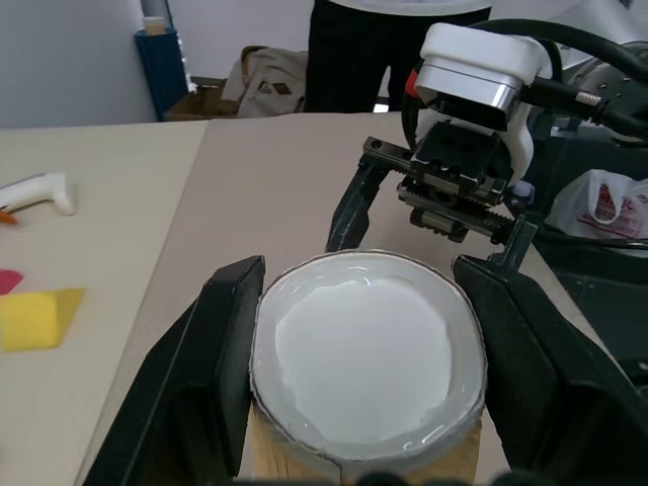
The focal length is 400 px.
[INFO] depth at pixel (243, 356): 77 mm.
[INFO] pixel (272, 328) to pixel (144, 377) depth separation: 22 mm.
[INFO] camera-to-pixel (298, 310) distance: 88 mm.
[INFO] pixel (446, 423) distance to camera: 68 mm.
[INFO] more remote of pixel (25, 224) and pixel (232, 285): Pixel (25, 224).
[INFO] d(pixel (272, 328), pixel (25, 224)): 488 mm.
